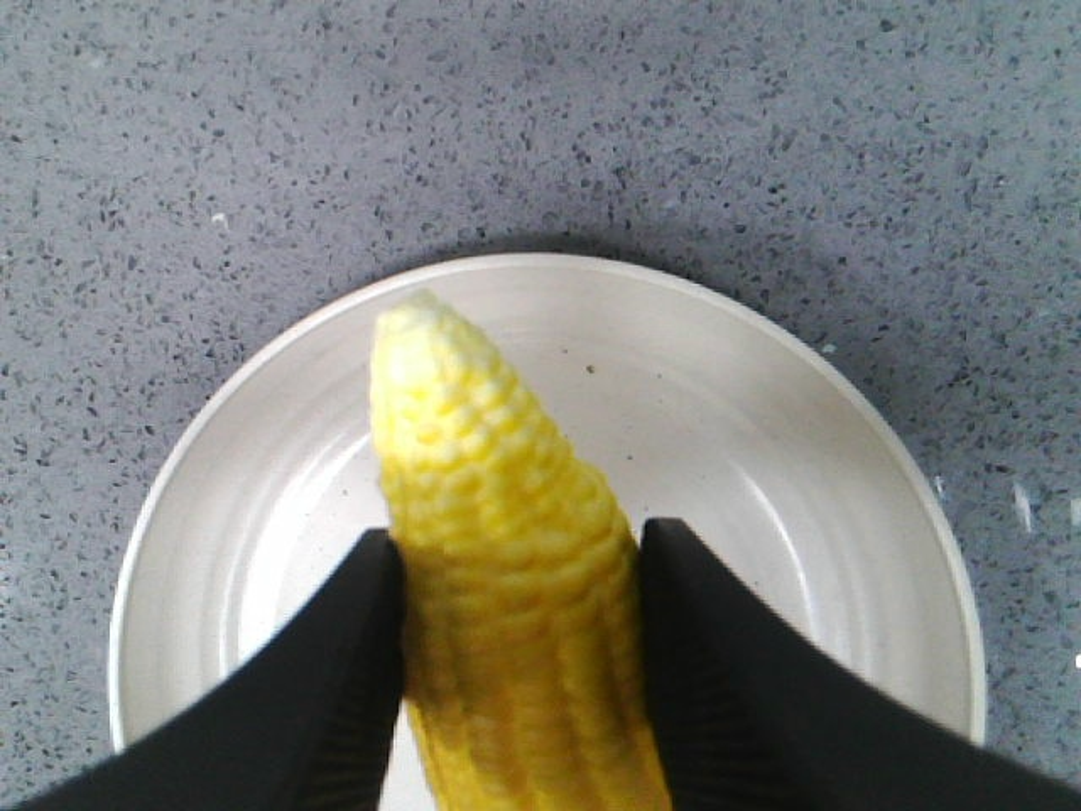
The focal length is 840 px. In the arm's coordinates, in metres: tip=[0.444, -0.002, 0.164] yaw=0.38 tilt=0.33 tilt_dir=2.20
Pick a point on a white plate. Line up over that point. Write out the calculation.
White plate: pixel (715, 421)
Spot straight below the gripper: (524, 580)
Error right in the picture ~ 0.041 m
Error up in the picture ~ 0.014 m
Picture right, in the arm's axes = (cos(yaw), sin(yaw)) = (cos(0.38), sin(0.38)) = (0.929, 0.371)
Picture up, in the arm's axes = (-sin(yaw), cos(yaw)) = (-0.371, 0.929)
Move = error right * picture right + error up * picture up = 0.041 * (0.929, 0.371) + 0.014 * (-0.371, 0.929) = (0.033, 0.028) m
New position = tip + move = (0.444, -0.002) + (0.033, 0.028) = (0.477, 0.026) m
Distance to move = sqrt(0.033**2 + 0.028**2) = 0.043 m
Lined up before moving (within 0.02 m)? 0.043 >= 0.02, so no
